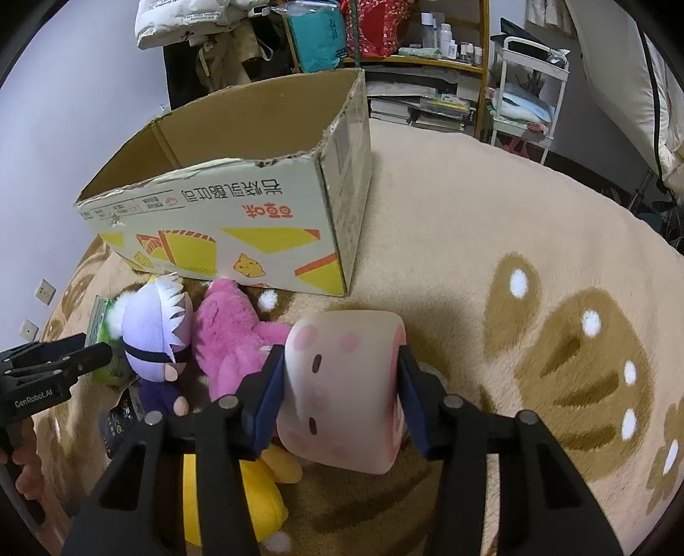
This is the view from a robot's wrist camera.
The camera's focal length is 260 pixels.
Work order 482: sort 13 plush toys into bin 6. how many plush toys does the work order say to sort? The work order says to sort 13 plush toys.
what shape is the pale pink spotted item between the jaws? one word cylindrical
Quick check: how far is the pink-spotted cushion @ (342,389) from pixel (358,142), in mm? 143
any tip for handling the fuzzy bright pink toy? grip gently, it's soft
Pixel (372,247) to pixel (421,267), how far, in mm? 41
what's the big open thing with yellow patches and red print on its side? a cardboard box
